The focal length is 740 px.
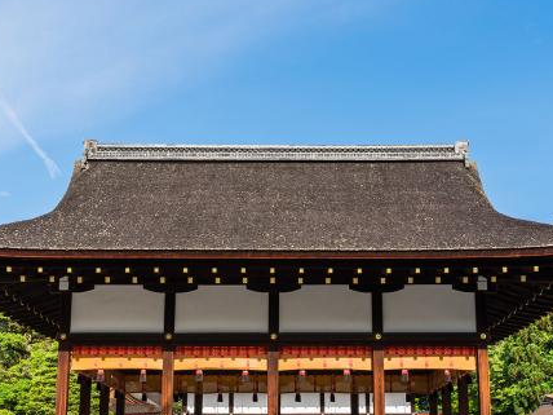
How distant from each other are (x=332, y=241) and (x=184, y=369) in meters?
3.92

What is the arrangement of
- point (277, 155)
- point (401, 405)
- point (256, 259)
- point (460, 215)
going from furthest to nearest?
point (401, 405) → point (277, 155) → point (460, 215) → point (256, 259)

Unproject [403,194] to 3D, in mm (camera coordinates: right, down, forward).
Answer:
(3024, -303, 17591)

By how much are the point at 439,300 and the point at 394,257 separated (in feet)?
7.19

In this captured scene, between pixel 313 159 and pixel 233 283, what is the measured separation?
5.61 metres

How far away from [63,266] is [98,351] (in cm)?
196

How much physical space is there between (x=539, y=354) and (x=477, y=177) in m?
21.0

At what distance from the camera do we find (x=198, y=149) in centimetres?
1971

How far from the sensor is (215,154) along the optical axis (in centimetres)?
1960

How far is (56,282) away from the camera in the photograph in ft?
49.2

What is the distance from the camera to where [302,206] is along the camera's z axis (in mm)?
16850

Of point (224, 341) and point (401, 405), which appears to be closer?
point (224, 341)

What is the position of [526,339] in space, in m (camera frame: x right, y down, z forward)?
(12.78, 6.73, 37.44)

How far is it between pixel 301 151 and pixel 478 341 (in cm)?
727

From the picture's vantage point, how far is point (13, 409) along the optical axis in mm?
34041

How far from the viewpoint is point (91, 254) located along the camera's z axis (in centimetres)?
1356

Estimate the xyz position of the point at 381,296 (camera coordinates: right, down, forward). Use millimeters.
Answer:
(2163, 1831, 15098)

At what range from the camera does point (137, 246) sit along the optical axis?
46.8 ft

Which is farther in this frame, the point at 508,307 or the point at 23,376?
the point at 23,376

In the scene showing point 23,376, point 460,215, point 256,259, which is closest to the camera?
point 256,259

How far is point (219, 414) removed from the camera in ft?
80.2

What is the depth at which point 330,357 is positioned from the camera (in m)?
14.8

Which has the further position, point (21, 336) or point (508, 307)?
point (21, 336)
